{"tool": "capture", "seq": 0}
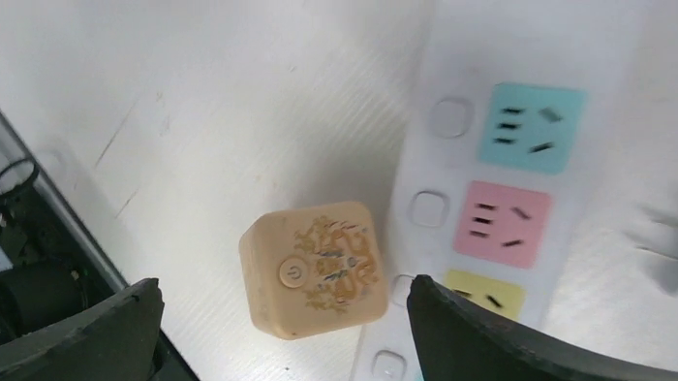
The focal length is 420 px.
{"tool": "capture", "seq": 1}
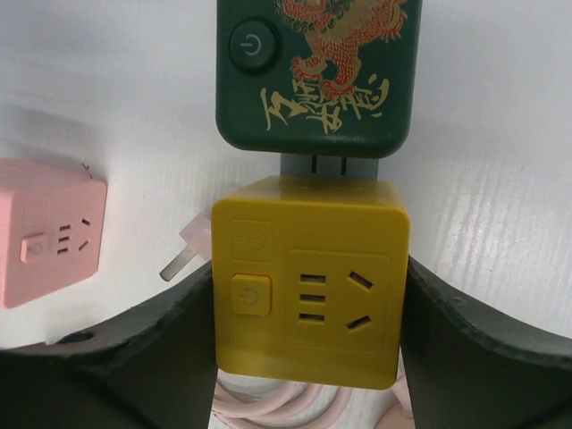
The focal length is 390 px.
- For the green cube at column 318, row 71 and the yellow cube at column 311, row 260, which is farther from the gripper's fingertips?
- the green cube
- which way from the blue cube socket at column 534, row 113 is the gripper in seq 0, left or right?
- left
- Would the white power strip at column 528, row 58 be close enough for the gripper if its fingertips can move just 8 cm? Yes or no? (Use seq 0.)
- no
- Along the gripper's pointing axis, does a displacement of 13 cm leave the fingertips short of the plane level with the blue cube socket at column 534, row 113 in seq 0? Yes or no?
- no
